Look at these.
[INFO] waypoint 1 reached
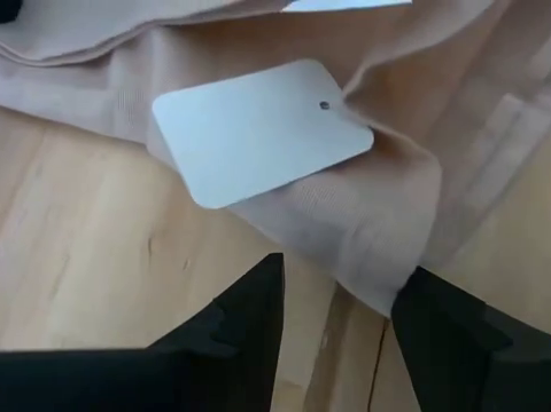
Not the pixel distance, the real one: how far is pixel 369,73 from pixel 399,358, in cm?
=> around 8.9 cm
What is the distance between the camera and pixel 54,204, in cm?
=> around 13.9 cm
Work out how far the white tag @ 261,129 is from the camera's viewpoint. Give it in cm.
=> around 10.0 cm
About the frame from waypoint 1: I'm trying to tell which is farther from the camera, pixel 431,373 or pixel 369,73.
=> pixel 369,73
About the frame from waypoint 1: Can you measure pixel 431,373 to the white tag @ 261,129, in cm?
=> around 7.1 cm
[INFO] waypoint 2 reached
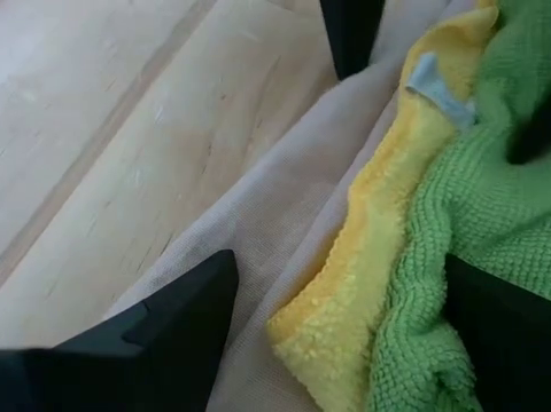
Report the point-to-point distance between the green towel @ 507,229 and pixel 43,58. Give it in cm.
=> around 16.1 cm
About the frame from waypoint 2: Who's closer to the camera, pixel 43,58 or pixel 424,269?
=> pixel 424,269
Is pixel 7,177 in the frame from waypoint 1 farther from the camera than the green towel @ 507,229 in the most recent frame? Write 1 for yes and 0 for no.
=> 1
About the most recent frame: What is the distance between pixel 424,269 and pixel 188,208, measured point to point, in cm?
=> around 7.3 cm
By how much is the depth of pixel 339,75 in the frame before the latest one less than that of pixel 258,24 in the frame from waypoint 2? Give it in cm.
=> 2.1 cm
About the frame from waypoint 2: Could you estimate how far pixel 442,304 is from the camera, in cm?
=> around 9.4 cm
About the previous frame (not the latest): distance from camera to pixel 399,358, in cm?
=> around 11.0 cm
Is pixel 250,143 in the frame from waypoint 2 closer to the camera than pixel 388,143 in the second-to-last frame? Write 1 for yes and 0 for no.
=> 0
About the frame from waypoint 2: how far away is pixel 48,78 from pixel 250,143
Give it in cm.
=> around 7.3 cm
